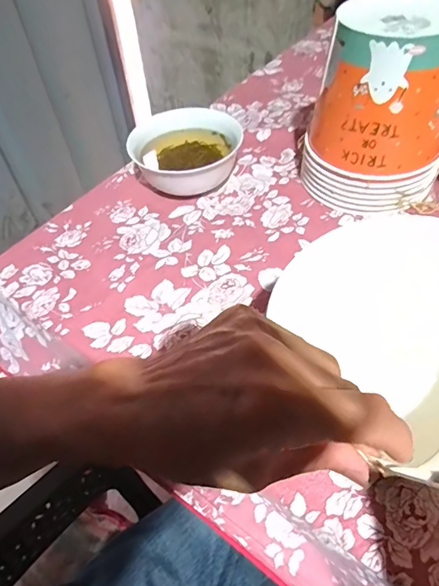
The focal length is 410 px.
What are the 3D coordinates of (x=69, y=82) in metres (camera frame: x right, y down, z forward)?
(-0.452, -0.625, 1.283)

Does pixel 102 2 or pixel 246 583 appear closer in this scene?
pixel 246 583

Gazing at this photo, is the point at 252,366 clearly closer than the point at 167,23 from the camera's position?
Yes

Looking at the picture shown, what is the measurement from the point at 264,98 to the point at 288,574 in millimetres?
697

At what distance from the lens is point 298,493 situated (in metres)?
0.32

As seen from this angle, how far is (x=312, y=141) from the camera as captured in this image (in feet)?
1.75

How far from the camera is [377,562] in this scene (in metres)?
0.28

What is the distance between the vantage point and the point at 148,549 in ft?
1.33

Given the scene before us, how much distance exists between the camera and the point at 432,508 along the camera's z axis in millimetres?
307

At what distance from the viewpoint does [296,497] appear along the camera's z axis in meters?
0.32

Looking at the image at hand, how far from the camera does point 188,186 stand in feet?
1.80

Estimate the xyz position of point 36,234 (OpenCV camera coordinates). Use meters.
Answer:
(-0.240, -0.075, 0.540)

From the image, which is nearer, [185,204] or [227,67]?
[185,204]

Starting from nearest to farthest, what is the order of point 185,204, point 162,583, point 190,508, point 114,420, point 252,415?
point 252,415
point 114,420
point 162,583
point 190,508
point 185,204

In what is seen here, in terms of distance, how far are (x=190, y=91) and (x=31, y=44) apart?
0.44 meters

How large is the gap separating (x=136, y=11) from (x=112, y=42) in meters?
0.12

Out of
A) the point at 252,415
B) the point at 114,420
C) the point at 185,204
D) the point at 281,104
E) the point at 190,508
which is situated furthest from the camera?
the point at 281,104

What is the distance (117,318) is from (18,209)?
1.04 m

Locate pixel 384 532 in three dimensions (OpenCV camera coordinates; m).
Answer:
(0.122, 0.178, 0.297)

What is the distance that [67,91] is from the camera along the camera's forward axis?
1296 mm

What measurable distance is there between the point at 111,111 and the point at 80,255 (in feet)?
3.46

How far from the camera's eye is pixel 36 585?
19.86 inches

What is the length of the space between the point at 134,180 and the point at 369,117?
318mm
